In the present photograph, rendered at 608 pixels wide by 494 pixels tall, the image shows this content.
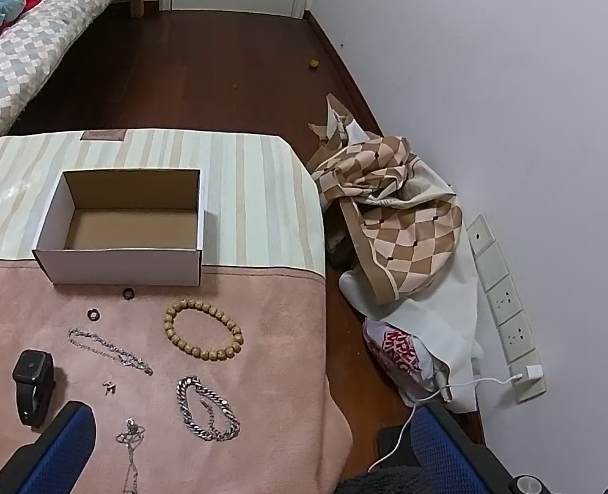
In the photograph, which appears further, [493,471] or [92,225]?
[92,225]

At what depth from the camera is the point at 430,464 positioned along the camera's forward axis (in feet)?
0.304

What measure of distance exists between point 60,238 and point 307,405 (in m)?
0.342

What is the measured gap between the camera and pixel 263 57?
1707 mm

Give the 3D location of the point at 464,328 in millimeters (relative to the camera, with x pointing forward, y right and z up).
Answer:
(759, 355, -166)

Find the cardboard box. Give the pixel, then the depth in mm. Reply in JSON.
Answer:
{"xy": [122, 268], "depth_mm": 358}

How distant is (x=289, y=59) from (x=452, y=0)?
103.9cm

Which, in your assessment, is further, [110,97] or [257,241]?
[110,97]

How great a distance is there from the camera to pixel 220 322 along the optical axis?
387 mm

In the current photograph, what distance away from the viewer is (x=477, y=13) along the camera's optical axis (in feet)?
2.561

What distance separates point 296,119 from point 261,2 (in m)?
1.286

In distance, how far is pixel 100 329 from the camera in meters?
0.345

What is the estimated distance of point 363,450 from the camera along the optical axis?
74.2 cm

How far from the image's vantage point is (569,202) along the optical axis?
594 mm

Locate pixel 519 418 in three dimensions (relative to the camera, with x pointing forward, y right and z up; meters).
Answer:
(0.656, 0.479, -0.344)

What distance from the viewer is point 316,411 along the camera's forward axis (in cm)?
35.7

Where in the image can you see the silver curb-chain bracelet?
[206,409]

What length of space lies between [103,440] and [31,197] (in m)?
0.345

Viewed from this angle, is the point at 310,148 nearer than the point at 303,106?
Yes
